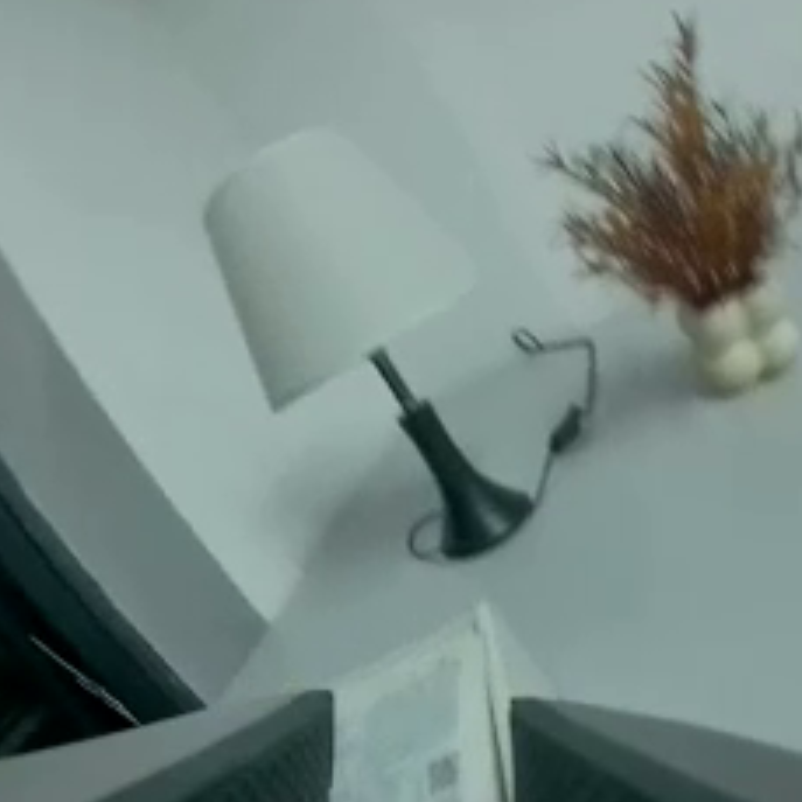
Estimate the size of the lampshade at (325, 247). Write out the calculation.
Physical span ≈ 14.8 cm
Opposite edges: (236, 304), (405, 197)
Apparent span = sqrt((405 - 236)^2 + (304 - 197)^2) = 200 px
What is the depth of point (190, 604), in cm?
60.7
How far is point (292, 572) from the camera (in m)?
0.63
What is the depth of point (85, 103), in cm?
60.6
